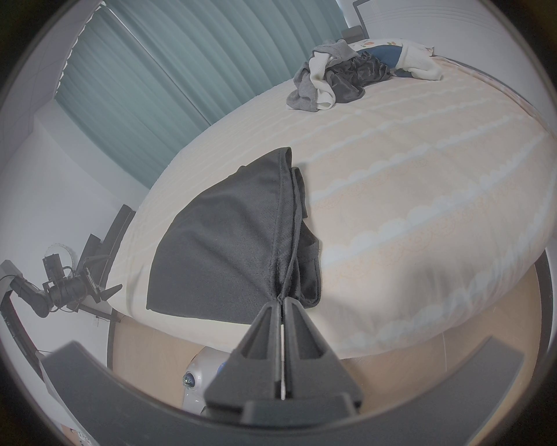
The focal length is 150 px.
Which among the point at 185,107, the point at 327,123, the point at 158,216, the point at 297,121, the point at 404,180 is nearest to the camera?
the point at 404,180

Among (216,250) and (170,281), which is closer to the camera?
(216,250)

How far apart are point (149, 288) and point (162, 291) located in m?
0.06

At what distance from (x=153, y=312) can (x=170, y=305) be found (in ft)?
0.35

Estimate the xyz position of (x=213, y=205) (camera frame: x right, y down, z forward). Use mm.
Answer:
(-92, -25, 206)

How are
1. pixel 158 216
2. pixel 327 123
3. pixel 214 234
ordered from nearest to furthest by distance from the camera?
1. pixel 214 234
2. pixel 327 123
3. pixel 158 216

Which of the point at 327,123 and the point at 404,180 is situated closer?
the point at 404,180

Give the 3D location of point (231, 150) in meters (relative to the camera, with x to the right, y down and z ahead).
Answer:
(-0.137, -0.212, 0.403)

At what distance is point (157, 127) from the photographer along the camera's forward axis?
130.2 cm

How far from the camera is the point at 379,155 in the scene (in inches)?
6.12

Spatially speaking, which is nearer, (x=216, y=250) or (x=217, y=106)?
(x=216, y=250)

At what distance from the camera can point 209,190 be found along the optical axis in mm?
236

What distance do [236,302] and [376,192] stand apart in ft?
0.56

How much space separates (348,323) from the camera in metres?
0.10

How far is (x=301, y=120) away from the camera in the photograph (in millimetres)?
302

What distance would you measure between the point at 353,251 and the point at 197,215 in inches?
8.45

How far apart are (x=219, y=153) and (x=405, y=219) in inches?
19.79

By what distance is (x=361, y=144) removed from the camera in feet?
0.58

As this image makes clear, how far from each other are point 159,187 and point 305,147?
0.92 meters

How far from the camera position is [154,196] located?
0.71 metres

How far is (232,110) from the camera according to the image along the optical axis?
131.7cm

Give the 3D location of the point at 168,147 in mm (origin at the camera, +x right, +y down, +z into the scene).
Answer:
(-1420, -973, 1544)

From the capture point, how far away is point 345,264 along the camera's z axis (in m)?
0.12
